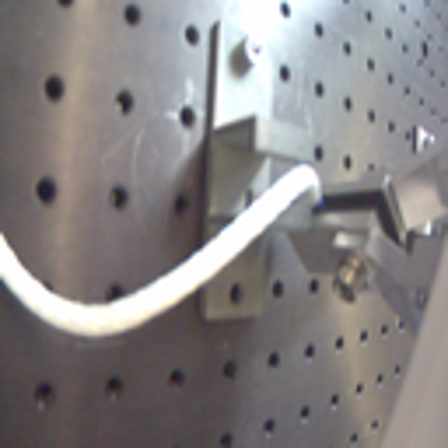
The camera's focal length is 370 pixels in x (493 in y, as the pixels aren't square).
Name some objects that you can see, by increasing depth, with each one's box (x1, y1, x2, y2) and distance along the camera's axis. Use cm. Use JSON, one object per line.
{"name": "metal mounting bracket", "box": [203, 24, 312, 322], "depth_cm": 12.1}
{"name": "metal screw", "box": [245, 35, 262, 66], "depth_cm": 13.9}
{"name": "metal screw", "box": [413, 126, 434, 154], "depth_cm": 23.3}

